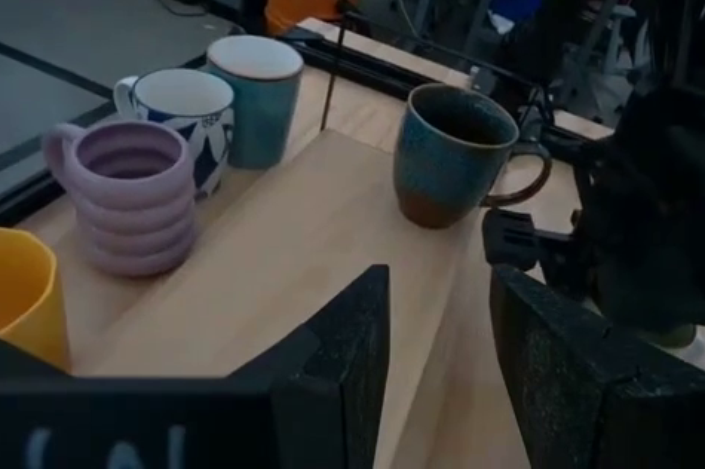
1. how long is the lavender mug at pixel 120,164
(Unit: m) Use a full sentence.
The maximum extent of the lavender mug at pixel 120,164 is roughly 0.120 m.
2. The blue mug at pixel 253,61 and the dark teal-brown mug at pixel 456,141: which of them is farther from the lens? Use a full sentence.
When the blue mug at pixel 253,61 and the dark teal-brown mug at pixel 456,141 are compared by camera distance, the farther is the blue mug.
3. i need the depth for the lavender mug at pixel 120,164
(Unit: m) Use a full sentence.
The camera is separated from the lavender mug at pixel 120,164 by 0.382 m.
